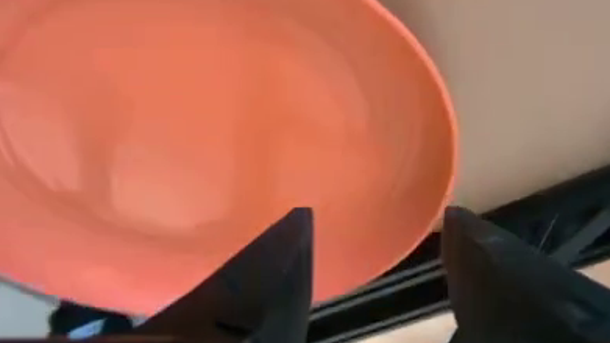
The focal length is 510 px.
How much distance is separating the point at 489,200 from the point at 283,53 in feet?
0.55

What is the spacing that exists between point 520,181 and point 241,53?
18.6cm

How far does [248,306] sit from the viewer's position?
67mm

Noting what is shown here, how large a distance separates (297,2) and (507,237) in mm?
149

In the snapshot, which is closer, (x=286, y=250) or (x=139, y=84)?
(x=286, y=250)

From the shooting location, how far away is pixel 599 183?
0.926 ft

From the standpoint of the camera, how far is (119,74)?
245 mm

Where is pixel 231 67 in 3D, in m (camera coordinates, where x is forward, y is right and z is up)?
(0.239, -0.034, 0.048)

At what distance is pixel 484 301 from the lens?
83 mm

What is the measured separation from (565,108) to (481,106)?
4.6 cm

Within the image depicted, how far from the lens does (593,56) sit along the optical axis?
237mm

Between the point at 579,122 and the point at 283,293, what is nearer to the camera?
the point at 283,293

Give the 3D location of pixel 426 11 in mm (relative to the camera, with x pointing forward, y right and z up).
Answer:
(219, 54, 71)

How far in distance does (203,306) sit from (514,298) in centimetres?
4.3

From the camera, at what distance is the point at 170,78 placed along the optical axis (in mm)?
245

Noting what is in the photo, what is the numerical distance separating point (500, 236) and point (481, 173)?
22.4 cm

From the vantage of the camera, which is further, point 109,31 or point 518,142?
point 518,142

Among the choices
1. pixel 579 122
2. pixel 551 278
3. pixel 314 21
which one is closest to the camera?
pixel 551 278

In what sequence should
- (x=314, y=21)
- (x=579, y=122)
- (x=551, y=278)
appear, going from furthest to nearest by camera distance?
(x=579, y=122)
(x=314, y=21)
(x=551, y=278)

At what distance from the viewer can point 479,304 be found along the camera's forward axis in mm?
86

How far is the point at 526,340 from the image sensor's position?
0.07m

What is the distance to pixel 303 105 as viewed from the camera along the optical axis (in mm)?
253

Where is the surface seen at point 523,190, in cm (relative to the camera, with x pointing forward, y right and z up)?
(30.9, 13.6, -1.2)
